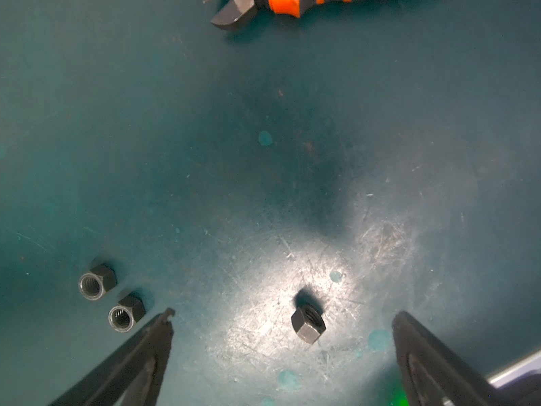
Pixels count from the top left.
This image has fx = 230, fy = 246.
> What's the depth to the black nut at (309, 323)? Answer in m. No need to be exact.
Approximately 0.15 metres
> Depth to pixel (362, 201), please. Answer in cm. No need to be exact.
Approximately 15 centimetres
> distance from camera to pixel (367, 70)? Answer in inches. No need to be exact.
Approximately 5 inches
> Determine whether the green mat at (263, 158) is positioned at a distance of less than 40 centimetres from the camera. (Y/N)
Y
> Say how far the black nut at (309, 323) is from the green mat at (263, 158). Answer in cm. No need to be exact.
Approximately 11 centimetres
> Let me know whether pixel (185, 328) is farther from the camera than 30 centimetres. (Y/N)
N
